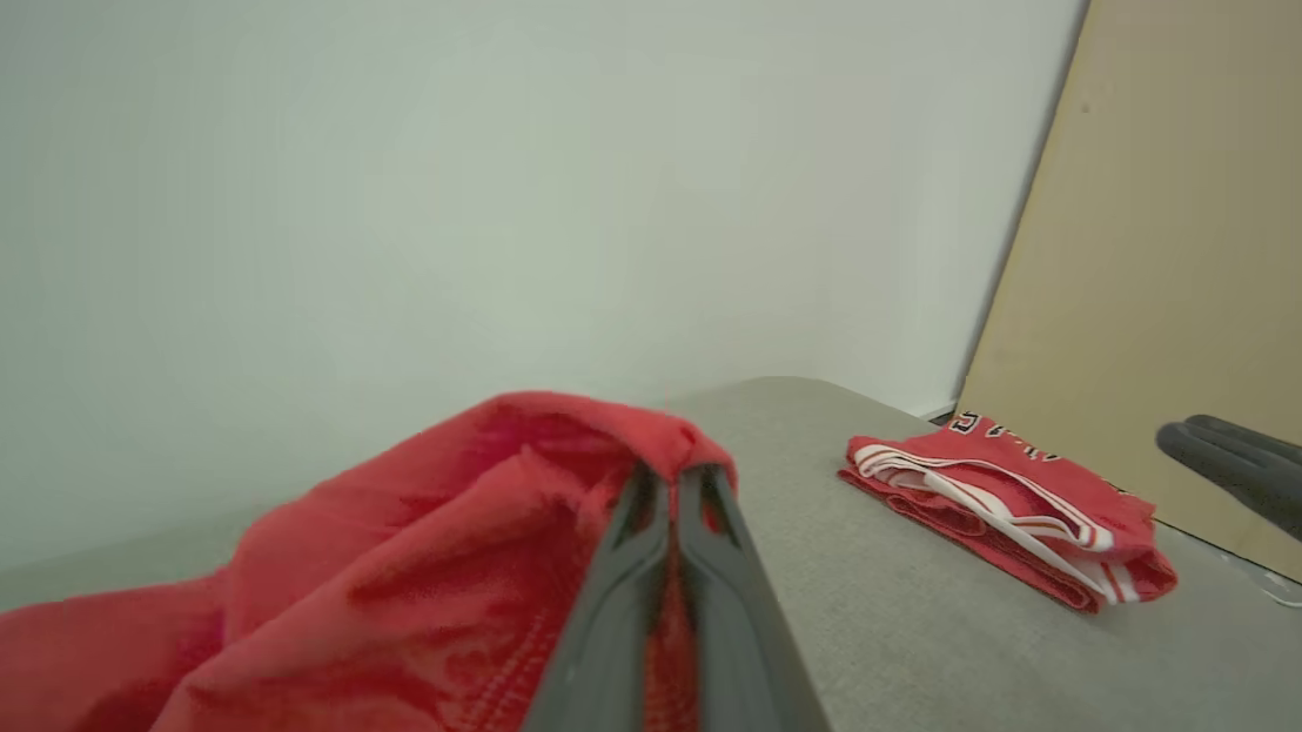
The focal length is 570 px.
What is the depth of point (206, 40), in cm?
32.8
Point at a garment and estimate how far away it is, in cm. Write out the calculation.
Location: (1001, 495)
Edge pixels: (901, 442), (1171, 588)
Span in pixels = √((1171 - 901)² + (588 - 442)²) = 307 px
Physical span ≈ 18.3 cm
Depth = focal length × physical span / span in pixels = 570 × 18.3 / 307 = 34.0 cm
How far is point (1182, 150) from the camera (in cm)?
76.1
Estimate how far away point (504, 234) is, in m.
0.474
